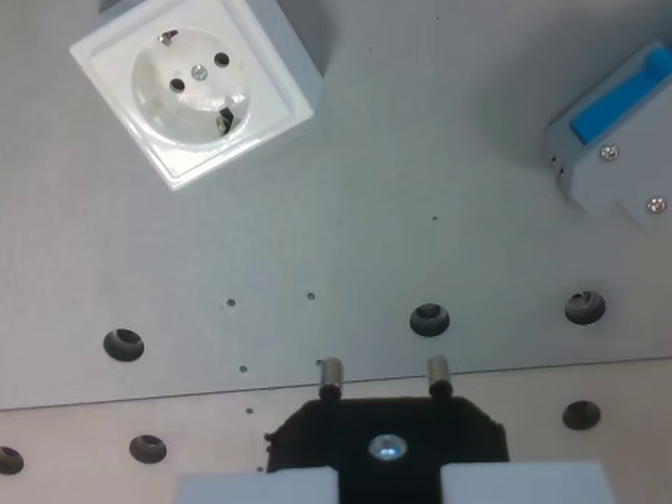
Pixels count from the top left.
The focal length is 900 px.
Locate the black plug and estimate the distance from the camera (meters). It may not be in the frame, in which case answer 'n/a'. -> n/a
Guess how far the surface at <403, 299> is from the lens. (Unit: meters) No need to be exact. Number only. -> 0.41
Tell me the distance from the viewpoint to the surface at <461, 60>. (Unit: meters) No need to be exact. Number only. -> 0.35
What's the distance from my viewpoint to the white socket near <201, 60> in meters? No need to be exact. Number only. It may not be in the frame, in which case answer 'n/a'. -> 0.32
